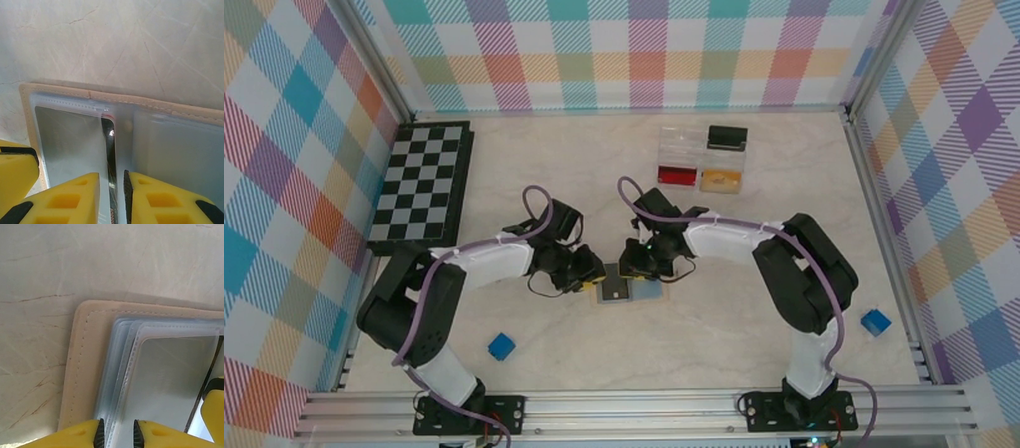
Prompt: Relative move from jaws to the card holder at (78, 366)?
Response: Head 1.5 cm to the left, 2.6 cm up and 0.7 cm forward.

